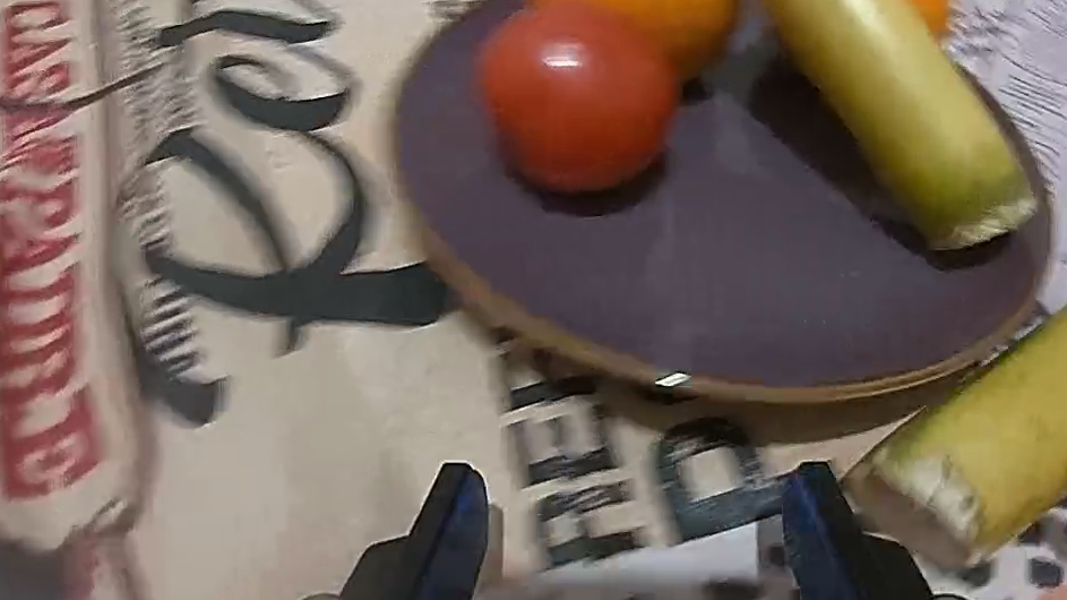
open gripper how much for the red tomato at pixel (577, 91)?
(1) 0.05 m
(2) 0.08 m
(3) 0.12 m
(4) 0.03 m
1
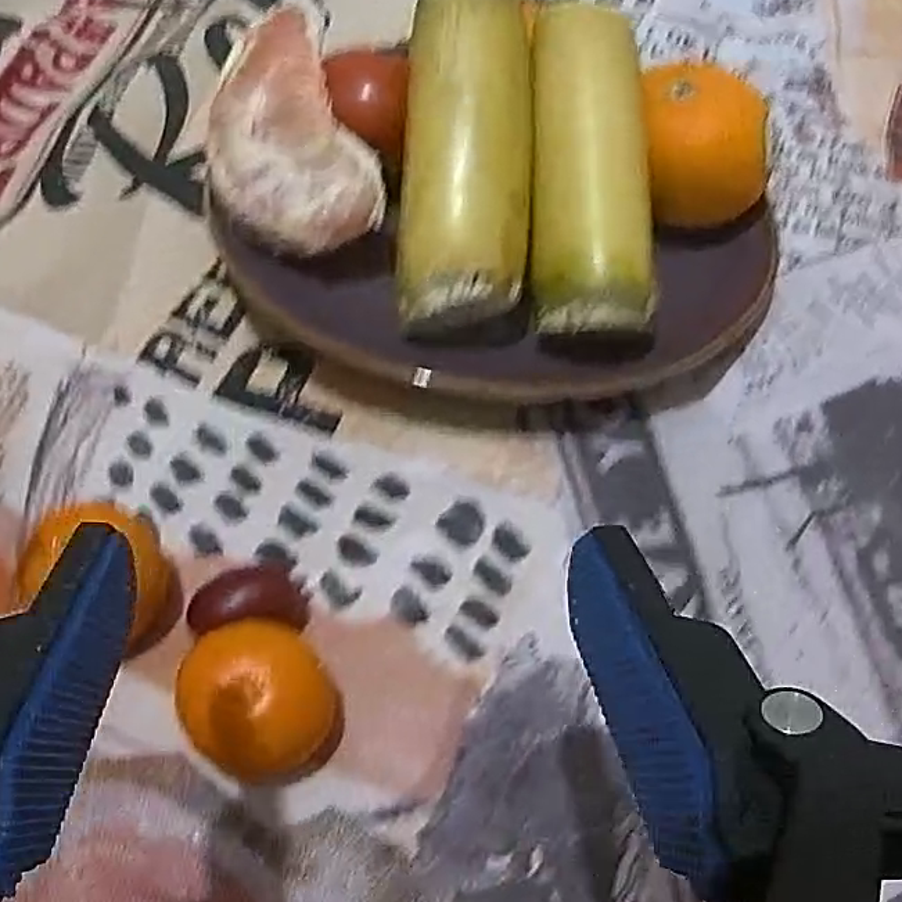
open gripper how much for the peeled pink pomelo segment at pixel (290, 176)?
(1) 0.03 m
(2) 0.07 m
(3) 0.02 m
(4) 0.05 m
4
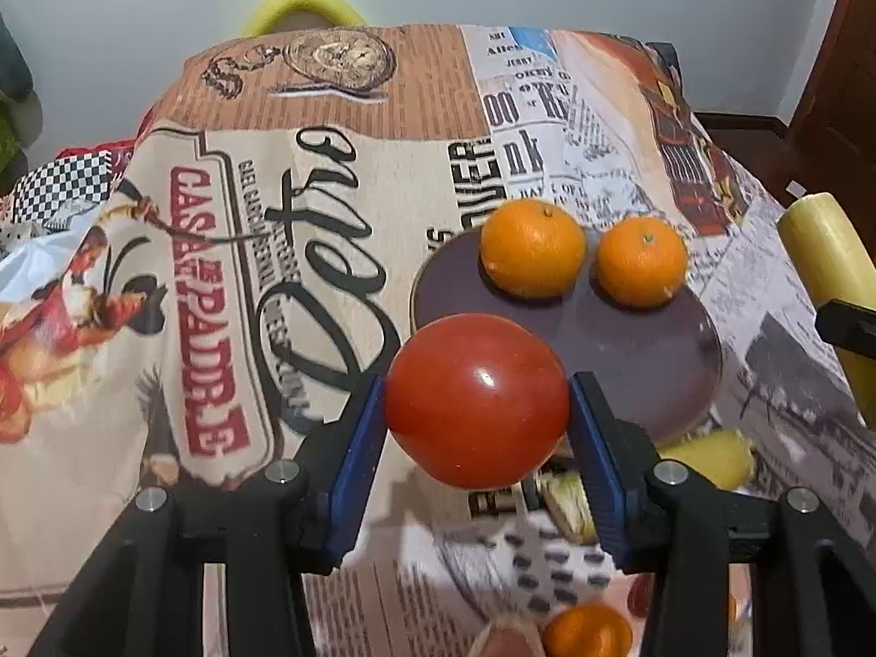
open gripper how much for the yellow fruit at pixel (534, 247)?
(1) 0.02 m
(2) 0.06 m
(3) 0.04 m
2
